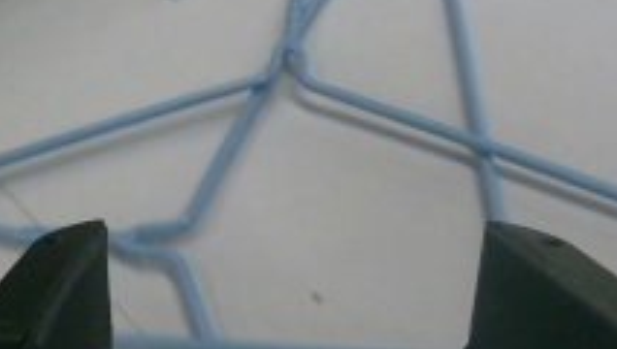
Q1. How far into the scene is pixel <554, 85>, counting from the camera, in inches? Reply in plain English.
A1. Pixel <554, 85> is at a depth of 9.3 inches.

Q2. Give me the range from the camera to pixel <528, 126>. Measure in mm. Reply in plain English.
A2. The estimated depth of pixel <528, 126> from the camera is 226 millimetres.

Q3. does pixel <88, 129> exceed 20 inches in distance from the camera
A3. Nope

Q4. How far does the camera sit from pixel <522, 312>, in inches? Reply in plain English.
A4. From where the picture was taken, pixel <522, 312> is about 3.6 inches away.

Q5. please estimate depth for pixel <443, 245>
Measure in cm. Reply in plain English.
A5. The estimated depth of pixel <443, 245> from the camera is 19.8 centimetres.

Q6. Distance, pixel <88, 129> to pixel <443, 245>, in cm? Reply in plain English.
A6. The straight-line distance between pixel <88, 129> and pixel <443, 245> is 12.8 centimetres.

